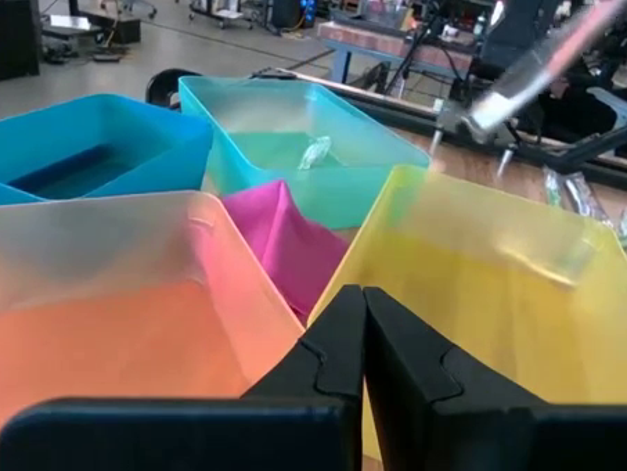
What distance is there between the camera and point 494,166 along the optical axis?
762mm

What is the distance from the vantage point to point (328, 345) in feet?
0.241

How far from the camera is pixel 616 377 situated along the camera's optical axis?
0.302m

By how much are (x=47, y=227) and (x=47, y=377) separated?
94 mm

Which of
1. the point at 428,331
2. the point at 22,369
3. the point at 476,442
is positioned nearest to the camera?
the point at 476,442

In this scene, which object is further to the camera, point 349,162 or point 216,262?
point 349,162

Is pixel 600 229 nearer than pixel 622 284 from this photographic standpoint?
No

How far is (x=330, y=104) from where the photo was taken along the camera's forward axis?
679mm

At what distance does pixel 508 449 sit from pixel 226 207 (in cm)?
35.6

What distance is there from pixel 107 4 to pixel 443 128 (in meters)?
4.354

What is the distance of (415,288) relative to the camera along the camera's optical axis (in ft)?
1.309

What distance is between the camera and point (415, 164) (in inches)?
20.33

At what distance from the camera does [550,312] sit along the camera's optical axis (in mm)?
407

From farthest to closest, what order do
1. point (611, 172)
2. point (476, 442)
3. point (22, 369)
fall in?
point (611, 172) > point (22, 369) > point (476, 442)

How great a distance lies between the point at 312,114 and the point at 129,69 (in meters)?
3.217

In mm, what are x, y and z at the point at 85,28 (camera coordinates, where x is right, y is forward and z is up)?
(-1872, 3667, 1697)

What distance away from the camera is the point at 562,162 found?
0.797m

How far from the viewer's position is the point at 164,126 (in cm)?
48.9

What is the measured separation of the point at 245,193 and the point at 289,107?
0.387 meters

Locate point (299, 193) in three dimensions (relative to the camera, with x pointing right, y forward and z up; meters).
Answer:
(-0.013, 0.423, 0.040)

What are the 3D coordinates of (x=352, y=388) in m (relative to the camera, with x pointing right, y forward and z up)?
(0.005, 0.061, -0.021)

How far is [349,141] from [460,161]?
230 mm

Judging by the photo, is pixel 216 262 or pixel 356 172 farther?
pixel 356 172
